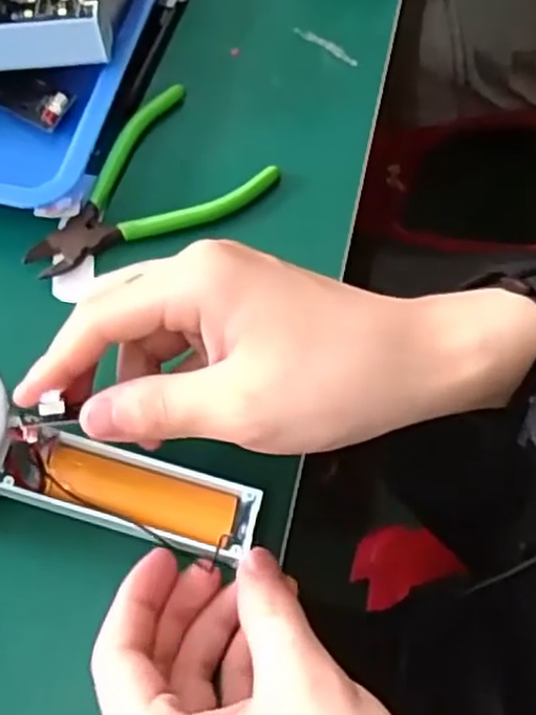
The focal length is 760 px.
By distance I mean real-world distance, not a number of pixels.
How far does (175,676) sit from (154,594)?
31mm

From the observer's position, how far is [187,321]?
0.249 m

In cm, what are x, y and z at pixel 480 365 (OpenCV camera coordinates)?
(6.8, 0.2, 25.6)

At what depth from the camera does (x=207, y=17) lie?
411 millimetres

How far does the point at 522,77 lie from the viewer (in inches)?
26.20

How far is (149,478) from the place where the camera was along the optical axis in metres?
0.290

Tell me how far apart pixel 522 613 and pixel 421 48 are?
46.4 centimetres

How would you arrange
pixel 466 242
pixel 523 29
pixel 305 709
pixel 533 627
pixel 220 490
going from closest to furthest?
pixel 305 709 < pixel 220 490 < pixel 533 627 < pixel 523 29 < pixel 466 242

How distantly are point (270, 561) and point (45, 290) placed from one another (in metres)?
0.159

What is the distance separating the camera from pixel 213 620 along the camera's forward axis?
28.0 cm

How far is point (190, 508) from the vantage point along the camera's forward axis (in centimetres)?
28.8

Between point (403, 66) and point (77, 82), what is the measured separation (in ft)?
1.285

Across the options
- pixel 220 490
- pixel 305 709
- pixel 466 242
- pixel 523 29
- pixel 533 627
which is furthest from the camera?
pixel 466 242

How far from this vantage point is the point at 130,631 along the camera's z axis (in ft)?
0.823

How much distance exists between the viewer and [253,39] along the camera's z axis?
0.413 m

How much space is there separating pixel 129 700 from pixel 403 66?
591 mm

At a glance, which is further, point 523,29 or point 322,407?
point 523,29

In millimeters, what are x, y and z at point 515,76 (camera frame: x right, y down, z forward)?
(212, -244, 663)

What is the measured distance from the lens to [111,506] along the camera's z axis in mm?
281

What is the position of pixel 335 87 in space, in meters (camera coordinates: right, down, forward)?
(0.036, -0.145, 0.405)

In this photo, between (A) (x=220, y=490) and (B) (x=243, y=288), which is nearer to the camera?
(B) (x=243, y=288)

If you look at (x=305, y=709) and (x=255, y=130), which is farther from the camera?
(x=255, y=130)
